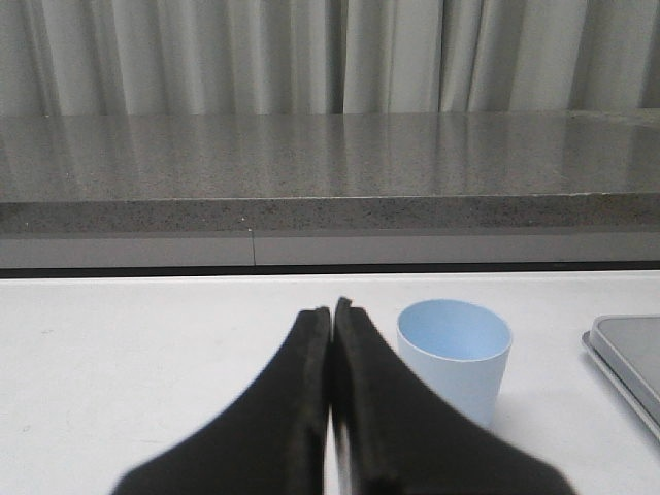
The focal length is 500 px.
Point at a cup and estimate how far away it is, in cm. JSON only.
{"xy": [455, 342], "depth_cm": 37.3}
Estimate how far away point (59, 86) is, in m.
1.147
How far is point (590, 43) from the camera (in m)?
1.142
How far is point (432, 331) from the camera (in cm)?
37.2
